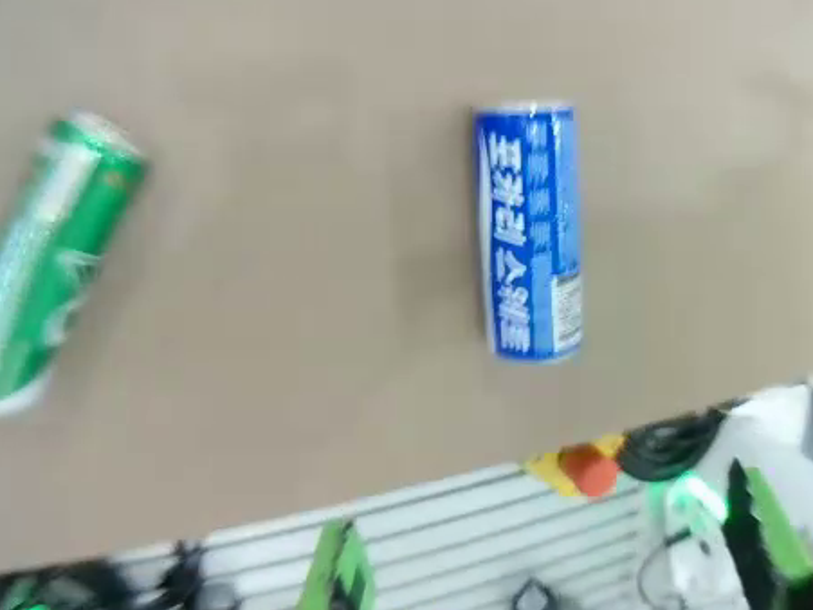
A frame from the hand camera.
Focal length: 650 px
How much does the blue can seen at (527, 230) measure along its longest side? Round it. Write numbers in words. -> thirteen centimetres
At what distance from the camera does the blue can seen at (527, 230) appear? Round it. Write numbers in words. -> thirty-two centimetres
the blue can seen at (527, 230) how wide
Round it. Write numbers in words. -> five centimetres
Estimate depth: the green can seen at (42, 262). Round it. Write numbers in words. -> twenty-two centimetres
